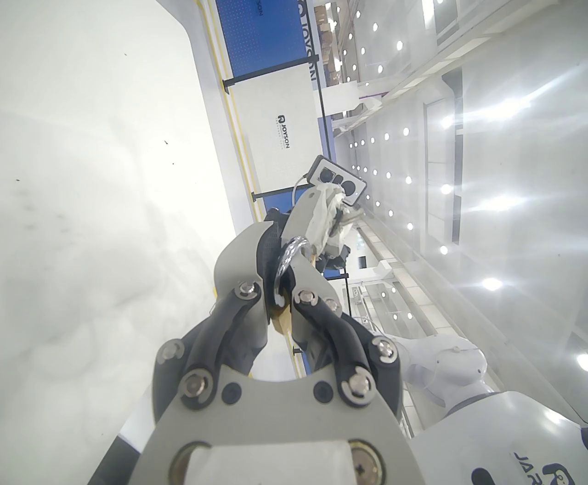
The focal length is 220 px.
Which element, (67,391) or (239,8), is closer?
(67,391)

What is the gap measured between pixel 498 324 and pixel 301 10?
632.9cm

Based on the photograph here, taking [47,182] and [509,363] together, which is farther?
[509,363]

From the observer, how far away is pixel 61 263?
201 millimetres

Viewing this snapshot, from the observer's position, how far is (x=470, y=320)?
4918 millimetres

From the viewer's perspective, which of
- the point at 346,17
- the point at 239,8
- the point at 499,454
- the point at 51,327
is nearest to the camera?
the point at 51,327

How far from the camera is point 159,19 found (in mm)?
393

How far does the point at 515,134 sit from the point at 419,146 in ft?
8.258

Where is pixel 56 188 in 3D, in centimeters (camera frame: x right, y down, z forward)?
(-22.6, -5.4, 20.3)

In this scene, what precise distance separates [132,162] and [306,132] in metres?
2.792

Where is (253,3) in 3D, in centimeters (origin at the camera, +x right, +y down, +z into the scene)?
(-35.1, -262.3, 222.4)

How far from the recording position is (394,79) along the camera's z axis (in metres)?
5.870

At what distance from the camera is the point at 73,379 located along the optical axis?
0.644 ft

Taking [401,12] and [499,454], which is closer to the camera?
[499,454]

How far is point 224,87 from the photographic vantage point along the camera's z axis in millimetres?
2615

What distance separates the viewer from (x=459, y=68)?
14.026 ft

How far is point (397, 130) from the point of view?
658.0 cm

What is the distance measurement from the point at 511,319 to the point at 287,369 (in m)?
4.422

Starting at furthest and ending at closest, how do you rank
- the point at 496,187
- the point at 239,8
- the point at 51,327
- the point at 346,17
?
1. the point at 346,17
2. the point at 496,187
3. the point at 239,8
4. the point at 51,327

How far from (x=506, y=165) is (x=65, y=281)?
5763 millimetres

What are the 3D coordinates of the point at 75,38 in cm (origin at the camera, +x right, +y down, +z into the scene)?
(-24.9, -24.1, 22.4)

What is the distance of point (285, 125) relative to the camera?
2.727 meters

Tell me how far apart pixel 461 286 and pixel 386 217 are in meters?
3.420
